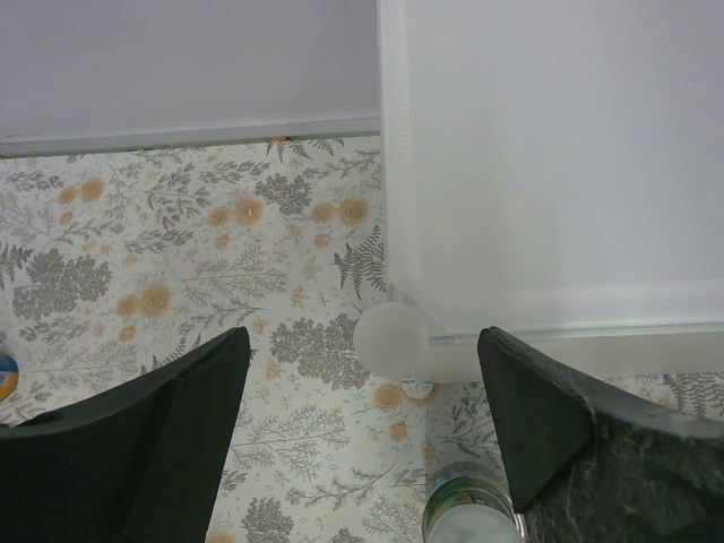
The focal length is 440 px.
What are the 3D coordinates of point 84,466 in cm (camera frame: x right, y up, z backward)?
(-4.0, -2.7, -6.3)

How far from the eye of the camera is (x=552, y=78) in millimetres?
239

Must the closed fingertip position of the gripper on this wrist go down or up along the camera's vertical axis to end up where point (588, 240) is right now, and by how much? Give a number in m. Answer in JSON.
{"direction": "up", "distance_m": 0.036}

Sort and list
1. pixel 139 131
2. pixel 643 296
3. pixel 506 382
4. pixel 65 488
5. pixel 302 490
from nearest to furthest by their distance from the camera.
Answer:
1. pixel 65 488
2. pixel 506 382
3. pixel 643 296
4. pixel 302 490
5. pixel 139 131

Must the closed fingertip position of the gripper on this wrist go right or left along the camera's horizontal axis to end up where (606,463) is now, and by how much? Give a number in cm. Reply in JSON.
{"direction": "right", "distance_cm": 3.8}

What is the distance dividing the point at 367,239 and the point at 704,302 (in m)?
0.406

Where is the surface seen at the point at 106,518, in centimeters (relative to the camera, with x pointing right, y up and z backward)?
(-4.1, -3.9, -7.0)

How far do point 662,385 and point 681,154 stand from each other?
345 millimetres

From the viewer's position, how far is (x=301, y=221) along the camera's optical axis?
1.934ft

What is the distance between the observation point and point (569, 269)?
20.7cm

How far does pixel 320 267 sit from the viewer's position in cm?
56.6

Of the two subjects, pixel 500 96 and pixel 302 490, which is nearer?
pixel 500 96

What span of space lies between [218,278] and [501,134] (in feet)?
1.466

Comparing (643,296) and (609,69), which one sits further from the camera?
(609,69)

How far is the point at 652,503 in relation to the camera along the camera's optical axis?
0.060 m

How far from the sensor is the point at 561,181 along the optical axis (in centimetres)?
22.1

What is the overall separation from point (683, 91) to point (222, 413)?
10.40 inches

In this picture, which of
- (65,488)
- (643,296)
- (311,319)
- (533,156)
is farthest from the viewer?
(311,319)

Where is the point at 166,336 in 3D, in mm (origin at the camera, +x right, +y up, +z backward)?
(-258, -78, -571)

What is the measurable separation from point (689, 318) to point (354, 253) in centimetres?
40.6

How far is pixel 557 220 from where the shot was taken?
0.215m

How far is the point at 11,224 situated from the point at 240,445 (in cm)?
50.2

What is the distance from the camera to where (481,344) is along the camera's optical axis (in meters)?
0.143

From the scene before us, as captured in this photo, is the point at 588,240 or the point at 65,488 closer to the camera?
the point at 65,488

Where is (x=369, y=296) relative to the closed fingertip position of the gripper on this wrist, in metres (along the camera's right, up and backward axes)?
(0.005, -0.006, -0.395)

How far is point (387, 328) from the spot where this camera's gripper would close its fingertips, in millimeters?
62

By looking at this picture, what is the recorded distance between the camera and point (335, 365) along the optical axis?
52.6 centimetres
